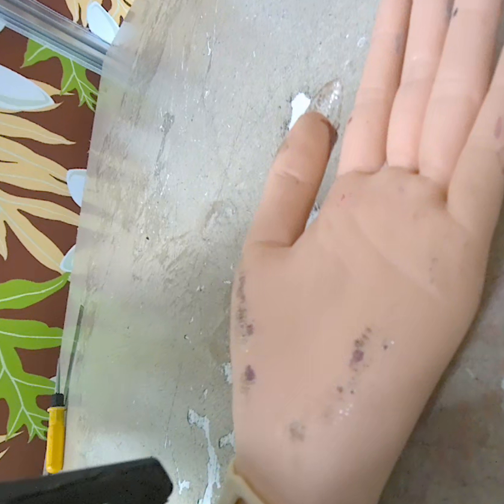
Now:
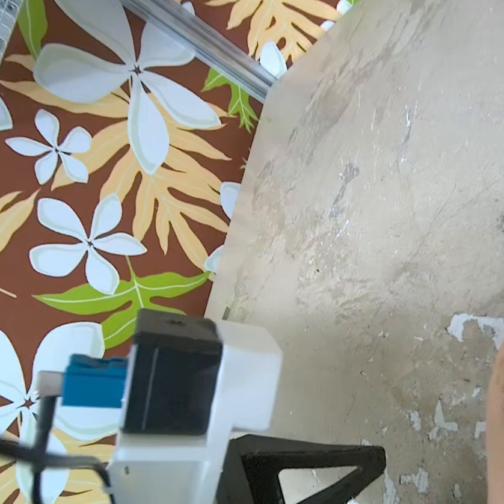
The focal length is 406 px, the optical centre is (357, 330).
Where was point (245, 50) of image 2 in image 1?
[67, 16]
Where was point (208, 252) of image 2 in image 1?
[63, 250]
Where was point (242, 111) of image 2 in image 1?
[80, 87]
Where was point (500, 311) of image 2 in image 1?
hidden
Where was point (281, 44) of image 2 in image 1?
[106, 4]
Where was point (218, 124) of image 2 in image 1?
[50, 104]
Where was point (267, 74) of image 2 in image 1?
[100, 41]
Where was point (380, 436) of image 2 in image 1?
[202, 401]
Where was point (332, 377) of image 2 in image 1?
[163, 350]
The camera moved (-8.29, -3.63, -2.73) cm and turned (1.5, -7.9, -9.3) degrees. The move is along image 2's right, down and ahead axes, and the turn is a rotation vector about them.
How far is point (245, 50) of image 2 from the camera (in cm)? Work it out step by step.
Same point in image 1: (67, 16)
Lens distortion: small, but non-square pixels can throw off triangulation
Depth by eye ≈ 71.8 cm
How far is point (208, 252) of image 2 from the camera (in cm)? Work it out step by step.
Same point in image 1: (63, 250)
Lens distortion: small, but non-square pixels can throw off triangulation
Depth by eye ≈ 73.4 cm
